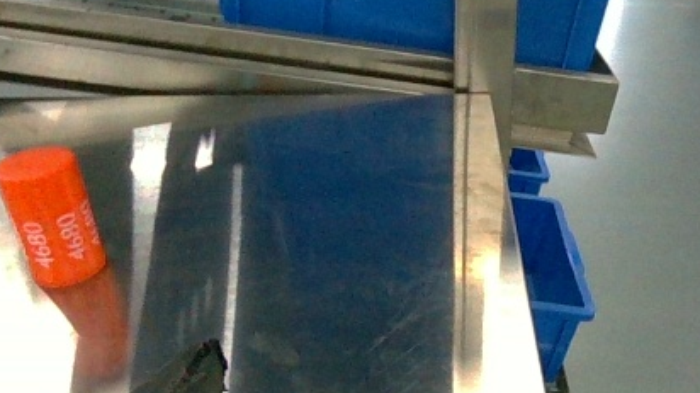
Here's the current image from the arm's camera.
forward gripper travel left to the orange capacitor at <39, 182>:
28.3 cm
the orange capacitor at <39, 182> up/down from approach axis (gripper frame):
down by 12.2 cm
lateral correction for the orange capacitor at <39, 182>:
left
